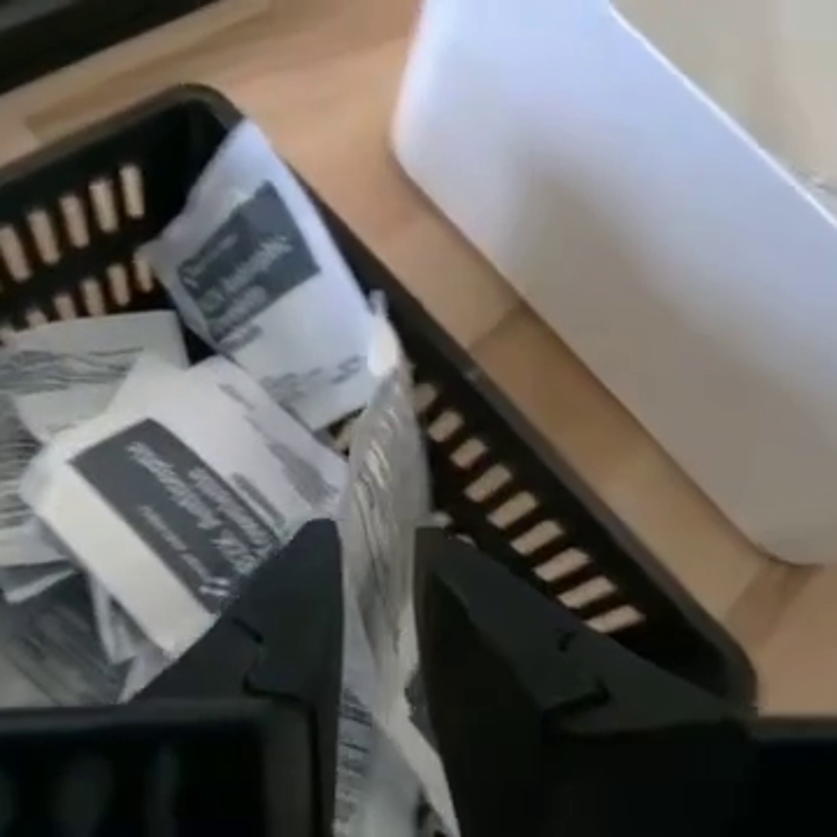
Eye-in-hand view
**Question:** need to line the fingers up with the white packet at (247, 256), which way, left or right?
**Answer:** Left

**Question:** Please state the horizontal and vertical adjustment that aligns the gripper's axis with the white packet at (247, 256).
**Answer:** 24 millimeters to the left / 35 millimeters up

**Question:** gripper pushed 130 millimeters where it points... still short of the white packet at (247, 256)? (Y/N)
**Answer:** N

